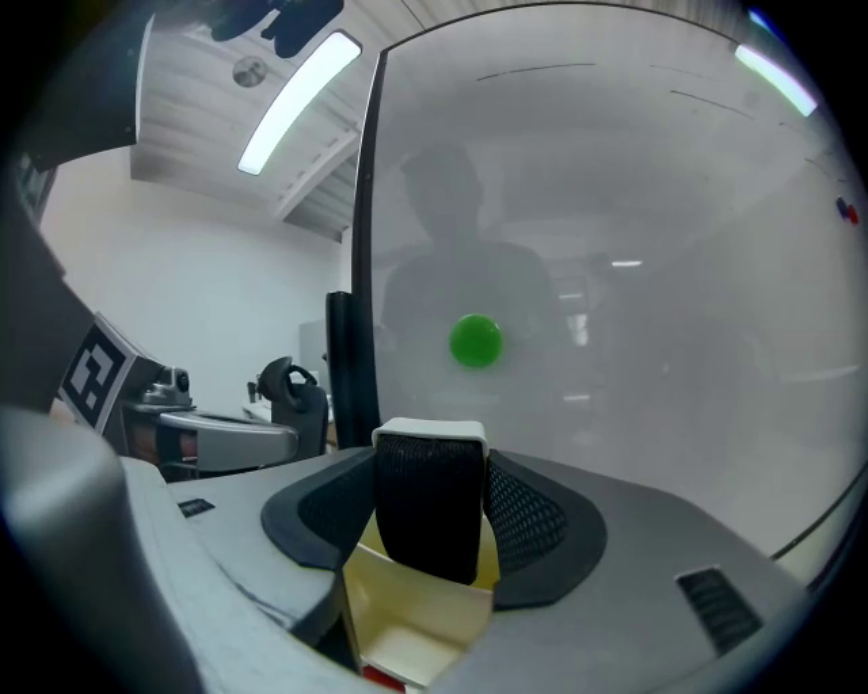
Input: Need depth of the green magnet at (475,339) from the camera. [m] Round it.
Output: Its depth is about 0.12 meters.
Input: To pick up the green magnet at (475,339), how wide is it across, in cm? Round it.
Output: My estimate is 3 centimeters.
